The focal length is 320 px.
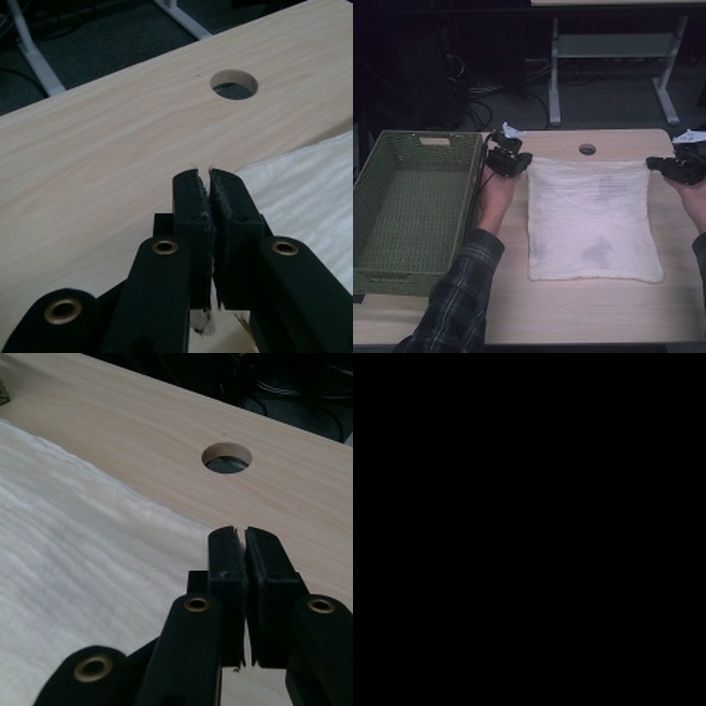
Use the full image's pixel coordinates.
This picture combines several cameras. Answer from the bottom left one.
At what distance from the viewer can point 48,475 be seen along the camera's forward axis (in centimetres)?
29.5

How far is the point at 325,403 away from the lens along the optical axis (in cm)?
154.3

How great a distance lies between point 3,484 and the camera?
299mm

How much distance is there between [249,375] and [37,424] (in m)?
1.43

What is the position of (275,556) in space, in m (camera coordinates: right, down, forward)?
(0.026, 0.007, 0.082)

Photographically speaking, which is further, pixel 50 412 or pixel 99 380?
pixel 99 380

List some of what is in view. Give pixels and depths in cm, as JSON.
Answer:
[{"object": "cloth", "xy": [22, 574], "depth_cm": 24.9}]

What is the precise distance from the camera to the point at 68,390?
42.4 cm

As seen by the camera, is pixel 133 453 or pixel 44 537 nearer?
pixel 44 537

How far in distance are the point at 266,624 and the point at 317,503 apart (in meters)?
0.22

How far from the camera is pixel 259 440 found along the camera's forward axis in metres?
0.33

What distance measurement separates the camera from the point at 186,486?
293 mm

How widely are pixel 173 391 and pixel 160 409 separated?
0.137 ft

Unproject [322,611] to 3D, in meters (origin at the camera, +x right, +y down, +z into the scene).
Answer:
(0.031, 0.017, 0.064)

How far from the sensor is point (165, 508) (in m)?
0.26

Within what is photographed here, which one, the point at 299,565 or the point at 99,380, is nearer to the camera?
the point at 299,565

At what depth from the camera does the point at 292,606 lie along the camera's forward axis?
72mm

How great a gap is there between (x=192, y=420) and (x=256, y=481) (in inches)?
4.74
